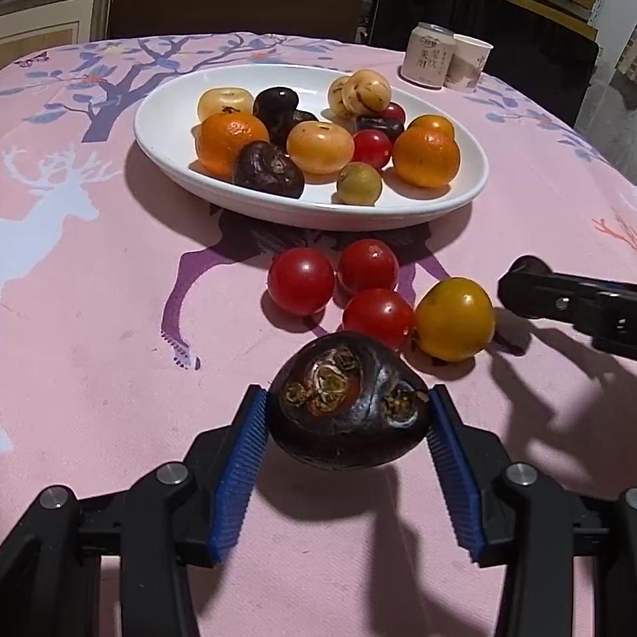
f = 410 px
[INFO] gripper opening for the wrinkled dark fruit: 0.04 m
[INFO] distance between the red tomatoes seen at (302, 283) and the wrinkled dark fruit seen at (349, 420): 0.08 m
[INFO] depth to the wrinkled dark fruit: 0.11 m
